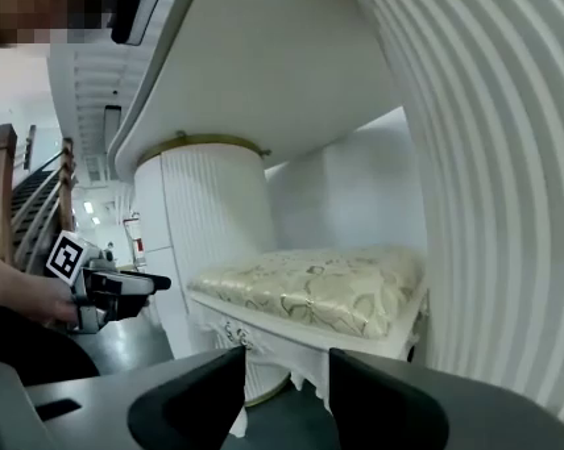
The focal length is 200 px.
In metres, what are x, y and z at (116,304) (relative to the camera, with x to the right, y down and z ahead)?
(-0.241, 0.106, 0.224)

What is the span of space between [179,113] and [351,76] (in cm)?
33.0

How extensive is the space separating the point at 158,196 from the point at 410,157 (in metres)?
0.62

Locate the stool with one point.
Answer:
[318, 284]

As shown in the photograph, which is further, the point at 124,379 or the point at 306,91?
the point at 306,91

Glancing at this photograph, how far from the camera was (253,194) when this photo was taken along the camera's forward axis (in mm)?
520

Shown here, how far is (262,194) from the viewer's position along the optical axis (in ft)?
1.82

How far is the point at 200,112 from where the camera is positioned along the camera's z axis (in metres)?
0.37

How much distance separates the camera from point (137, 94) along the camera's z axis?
10.95 inches

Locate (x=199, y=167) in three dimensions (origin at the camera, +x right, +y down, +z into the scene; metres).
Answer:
(-0.187, -0.134, 0.439)

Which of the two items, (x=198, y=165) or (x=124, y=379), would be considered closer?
(x=124, y=379)

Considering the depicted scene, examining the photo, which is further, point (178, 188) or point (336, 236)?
point (336, 236)

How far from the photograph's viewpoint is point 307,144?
577mm

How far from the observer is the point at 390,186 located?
0.50 m

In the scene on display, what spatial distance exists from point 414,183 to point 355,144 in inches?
7.96

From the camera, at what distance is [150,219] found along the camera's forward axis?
43.7 cm

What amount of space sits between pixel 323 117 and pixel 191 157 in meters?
0.32

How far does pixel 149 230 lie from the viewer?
0.44 metres
